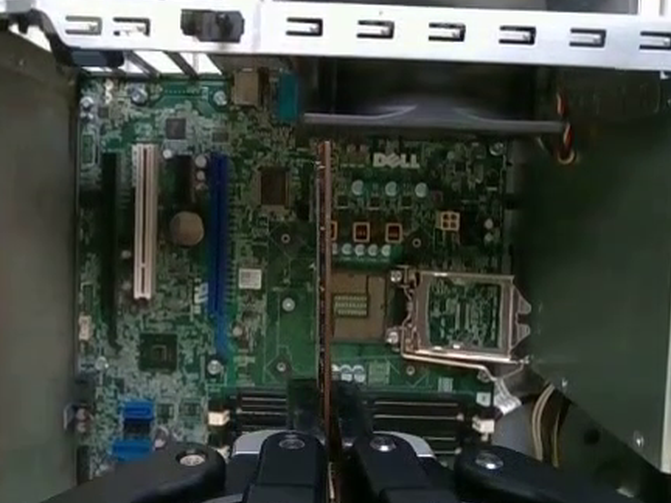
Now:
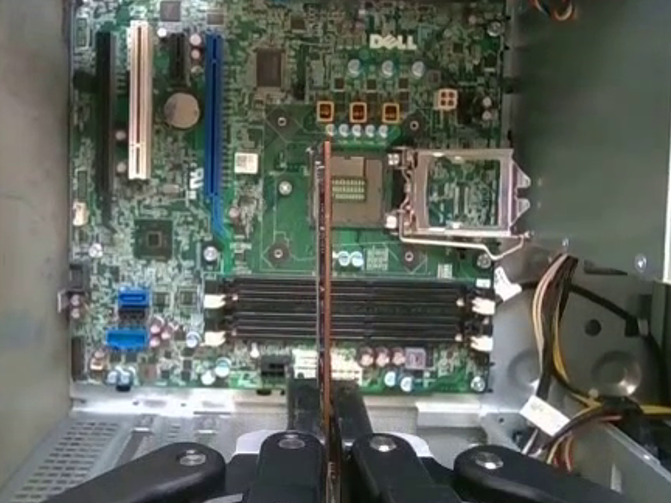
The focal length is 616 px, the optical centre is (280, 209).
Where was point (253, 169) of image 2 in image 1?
[257, 285]
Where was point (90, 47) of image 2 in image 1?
[96, 163]
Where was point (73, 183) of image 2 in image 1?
[79, 297]
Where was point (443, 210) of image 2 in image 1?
[444, 325]
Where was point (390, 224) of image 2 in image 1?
[392, 339]
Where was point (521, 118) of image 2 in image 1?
[522, 235]
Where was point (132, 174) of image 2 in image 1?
[137, 294]
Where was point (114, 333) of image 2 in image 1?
[118, 444]
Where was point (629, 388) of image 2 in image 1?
[628, 495]
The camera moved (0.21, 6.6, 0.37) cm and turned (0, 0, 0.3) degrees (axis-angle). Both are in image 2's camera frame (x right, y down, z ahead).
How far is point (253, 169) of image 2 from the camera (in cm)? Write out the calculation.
In image 1: (257, 285)
Lens distortion: small
Corrected for the turn = (257, 285) rotated by (0, 0, -0.3) degrees = (257, 285)
Shift in y = 285 − 169 = 116 px
Pixels from centre = 285 − 209 = 76 px
Depth = (focal length × move down − pixels from centre × move ahead) ÷ shift = (616 × 6.6 − 76 × 0.37) ÷ 116 = (4065.6 − 28.12) ÷ 116 = 4037.48 ÷ 116 = 34.8 cm
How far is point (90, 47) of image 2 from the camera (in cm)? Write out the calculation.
In image 1: (96, 163)
Lens distortion: small
Corrected for the turn = (96, 163) rotated by (0, 0, -0.3) degrees = (96, 164)
Shift in y = 164 − 47 = 117 px
Pixels from centre = 164 − 209 = -45 px
Depth = (focal length × move down − pixels from centre × move ahead) ÷ shift = (616 × 6.6 − (-45) × 0.37) ÷ 117 = (4065.6 − (-16.65)) ÷ 117 = 4082.25 ÷ 117 = 34.9 cm
